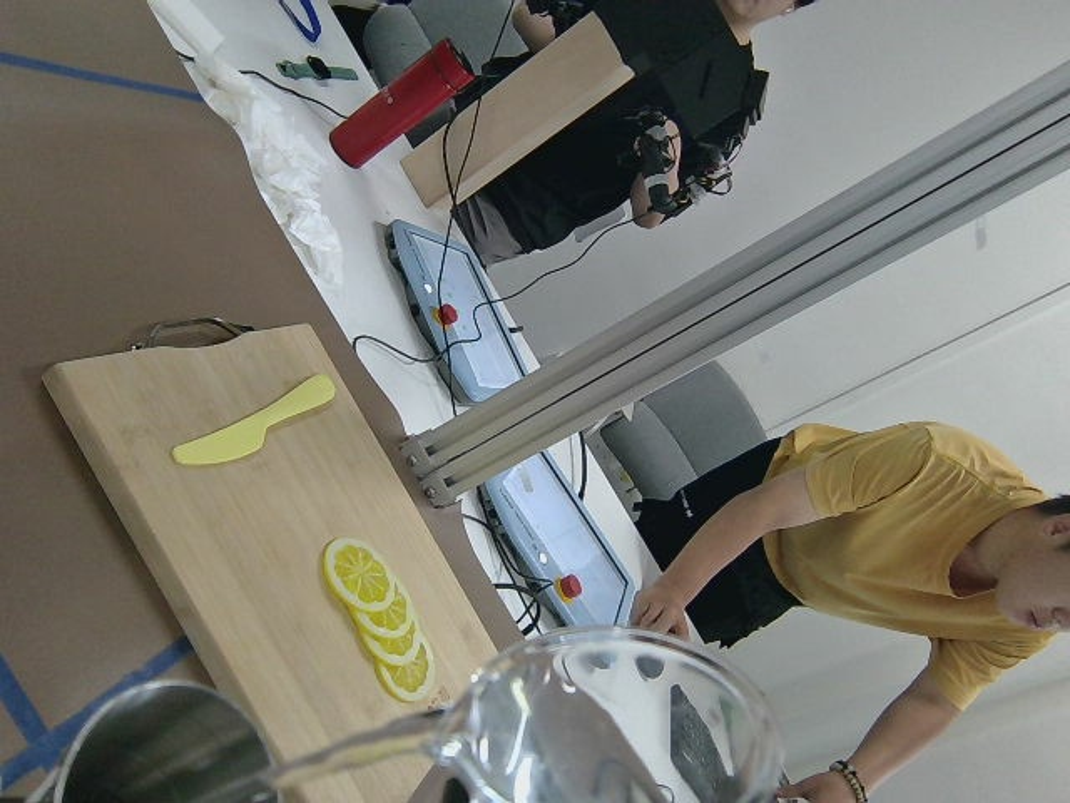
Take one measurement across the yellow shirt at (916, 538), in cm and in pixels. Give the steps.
True size ≈ 41.8 cm
Endpoints: (861, 621), (982, 441)
Size in the image = √((982 - 861)² + (621 - 441)²) = 217 px
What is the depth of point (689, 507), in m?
1.725
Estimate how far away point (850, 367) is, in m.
2.388
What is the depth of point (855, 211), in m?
0.539
